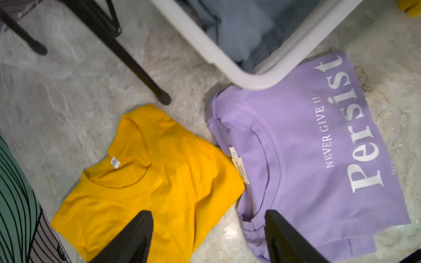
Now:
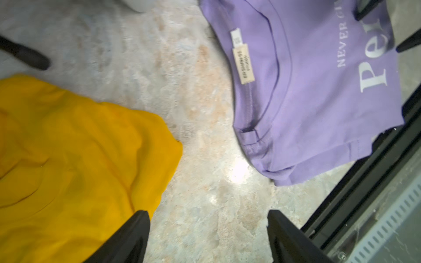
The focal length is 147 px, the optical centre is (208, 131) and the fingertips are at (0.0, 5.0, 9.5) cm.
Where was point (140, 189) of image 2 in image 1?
[206, 208]
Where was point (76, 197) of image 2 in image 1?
[160, 198]
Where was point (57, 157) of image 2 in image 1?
[158, 165]
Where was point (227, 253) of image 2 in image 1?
out of view
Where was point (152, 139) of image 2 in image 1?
[226, 174]
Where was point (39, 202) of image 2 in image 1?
[134, 192]
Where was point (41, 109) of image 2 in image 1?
[159, 131]
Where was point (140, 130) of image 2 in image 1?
[218, 164]
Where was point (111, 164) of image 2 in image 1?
[192, 183]
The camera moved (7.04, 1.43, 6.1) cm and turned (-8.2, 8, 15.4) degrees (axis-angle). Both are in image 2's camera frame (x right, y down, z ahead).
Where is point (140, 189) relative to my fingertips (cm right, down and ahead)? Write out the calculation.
Match in image 1: (206, 208)
Lens distortion: small
Corrected for the turn = (206, 208) rotated by (8.2, -8, -15.4) degrees = (203, 184)
Shift in x = 203 - 140 = 63 px
Pixels from centre = 203 - 208 = -5 px
Depth = (focal length * move right - pixels from centre * move ahead) / shift = (147 * 7.04 - (-5) * 6.1) / 63 = (1034.88 - (-30.5)) / 63 = 1065.38 / 63 = 16.9 cm
Right of the camera ~ -7.8 cm
Down from the camera ~ 6.1 cm
From the fingertips = (right, down, depth) - fingertips = (-7.8, 6.1, 16.9) - (0.0, 5.0, 9.5) = (-7.8, 1.1, 7.4) cm
If I closed now, would that point be between the fingertips? no
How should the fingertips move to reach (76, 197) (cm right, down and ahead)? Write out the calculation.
Match in image 1: (160, 198)
Lens distortion: small
Corrected for the turn = (160, 198) rotated by (8.2, -8, -15.4) degrees = (157, 189)
Shift in x = 157 - 76 = 81 px
Pixels from centre = 157 - 208 = -51 px
Depth = (focal length * move right - pixels from centre * move ahead) / shift = (147 * 7.04 - (-51) * 6.1) / 81 = (1034.88 - (-311.1)) / 81 = 1345.98 / 81 = 16.6 cm
Right of the camera ~ -14.9 cm
Down from the camera ~ 6.9 cm
From the fingertips = (right, down, depth) - fingertips = (-14.9, 6.9, 16.6) - (0.0, 5.0, 9.5) = (-14.9, 1.9, 7.1) cm
If I closed now, would that point be between the fingertips? no
